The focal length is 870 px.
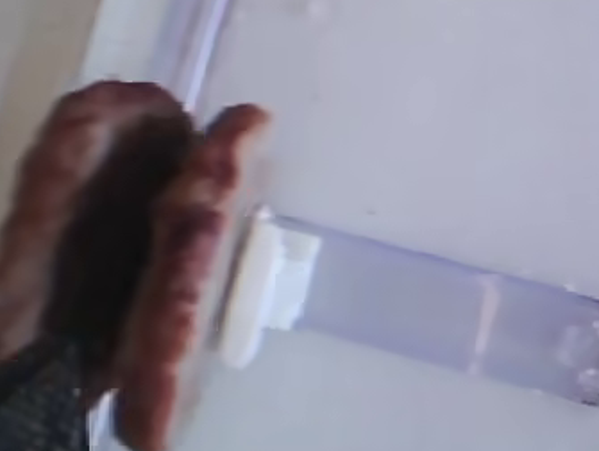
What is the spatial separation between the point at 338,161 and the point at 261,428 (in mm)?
89

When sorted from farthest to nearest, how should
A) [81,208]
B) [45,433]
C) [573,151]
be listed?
[573,151] > [81,208] > [45,433]

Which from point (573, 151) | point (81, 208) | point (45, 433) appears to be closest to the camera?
point (45, 433)

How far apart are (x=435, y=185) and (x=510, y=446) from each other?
8.8 cm

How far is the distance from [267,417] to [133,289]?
0.288 ft

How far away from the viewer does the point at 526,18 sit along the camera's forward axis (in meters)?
0.267

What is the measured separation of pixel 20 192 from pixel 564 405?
18.0cm

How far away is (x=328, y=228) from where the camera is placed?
275mm

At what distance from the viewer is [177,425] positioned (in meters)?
0.204

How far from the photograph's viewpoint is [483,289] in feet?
0.901

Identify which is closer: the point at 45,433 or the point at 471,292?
the point at 45,433

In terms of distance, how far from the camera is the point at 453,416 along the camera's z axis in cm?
27.9

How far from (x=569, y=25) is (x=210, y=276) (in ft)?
0.481

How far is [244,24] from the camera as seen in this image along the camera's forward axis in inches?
10.69

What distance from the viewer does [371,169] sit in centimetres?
27.3

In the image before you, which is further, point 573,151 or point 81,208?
point 573,151

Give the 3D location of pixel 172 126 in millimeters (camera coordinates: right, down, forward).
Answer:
(-30, -24, 211)

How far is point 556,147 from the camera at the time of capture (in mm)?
270

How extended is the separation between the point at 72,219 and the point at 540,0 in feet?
0.519

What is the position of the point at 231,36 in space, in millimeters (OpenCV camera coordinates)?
(-21, -58, 272)

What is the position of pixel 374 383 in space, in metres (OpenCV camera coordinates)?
(0.024, 0.051, 0.280)

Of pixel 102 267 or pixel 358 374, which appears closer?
pixel 102 267

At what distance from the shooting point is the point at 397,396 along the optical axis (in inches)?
11.01
